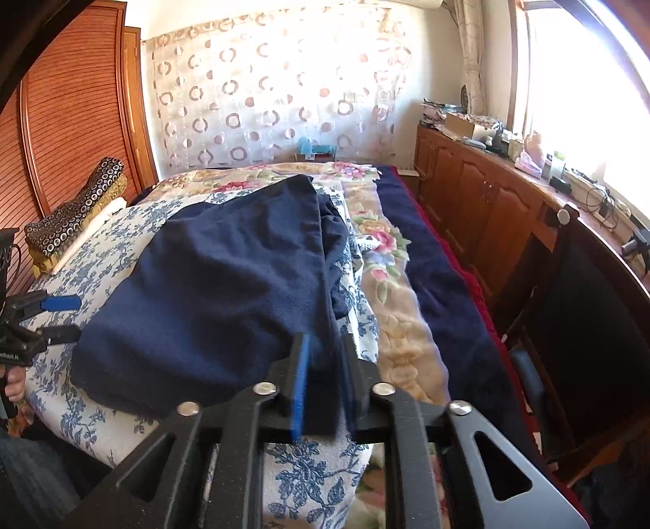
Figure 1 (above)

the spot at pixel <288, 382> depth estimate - 0.079 meters
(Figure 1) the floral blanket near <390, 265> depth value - 0.720 meters
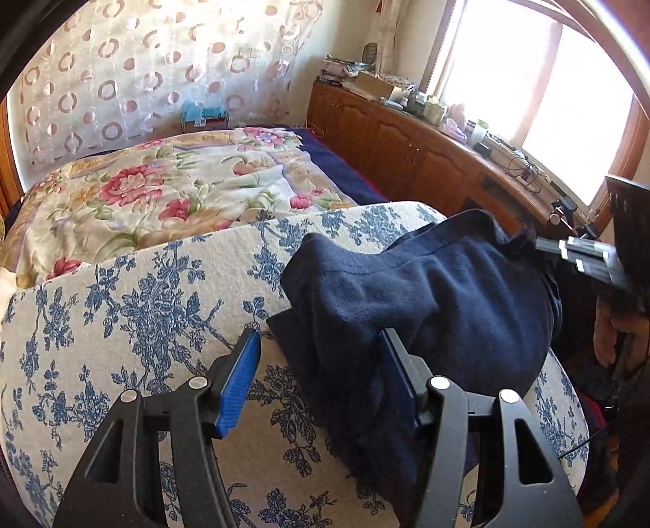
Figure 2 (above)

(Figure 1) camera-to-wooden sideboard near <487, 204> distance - 1.125 meters
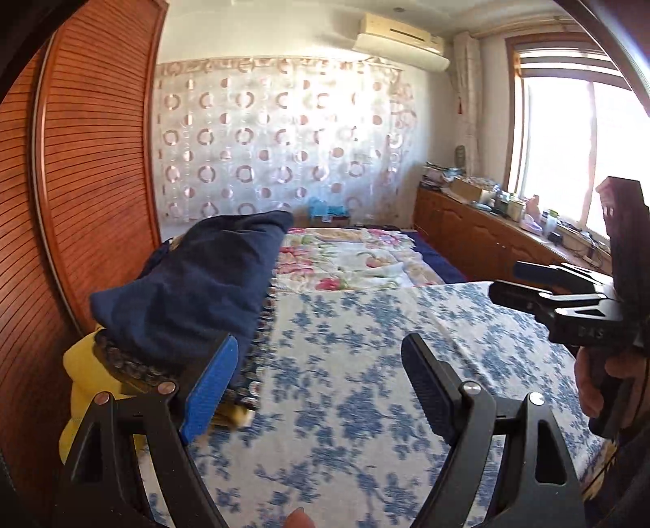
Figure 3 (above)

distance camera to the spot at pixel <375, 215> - 2.220 meters
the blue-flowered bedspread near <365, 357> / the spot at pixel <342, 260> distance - 0.836 meters
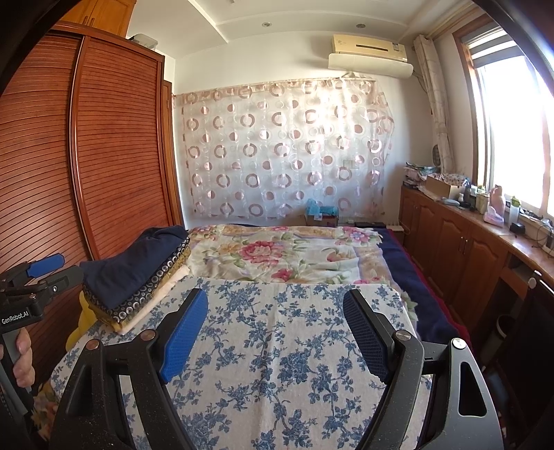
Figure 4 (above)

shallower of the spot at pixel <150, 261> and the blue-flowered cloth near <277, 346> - the blue-flowered cloth near <277, 346>
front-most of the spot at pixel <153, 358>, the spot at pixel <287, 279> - the spot at pixel <153, 358>
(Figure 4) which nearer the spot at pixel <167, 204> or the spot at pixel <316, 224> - the spot at pixel <167, 204>
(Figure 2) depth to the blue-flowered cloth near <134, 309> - 0.140 meters
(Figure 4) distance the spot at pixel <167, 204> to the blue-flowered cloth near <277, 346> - 1.298 meters
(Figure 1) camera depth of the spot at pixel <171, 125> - 1.673 meters
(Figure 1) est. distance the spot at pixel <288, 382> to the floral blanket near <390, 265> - 0.676 meters
